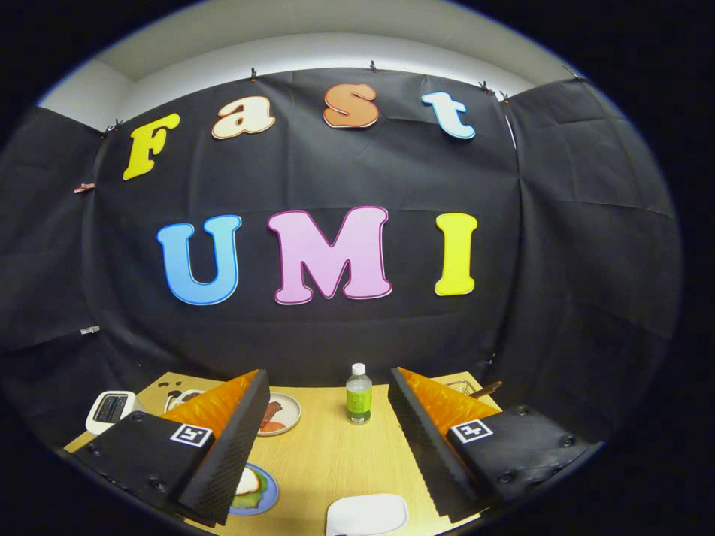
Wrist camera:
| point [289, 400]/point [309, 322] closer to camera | Point [289, 400]. |
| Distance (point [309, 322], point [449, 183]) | 69.9 centimeters. |
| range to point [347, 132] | 70.4 centimeters. |
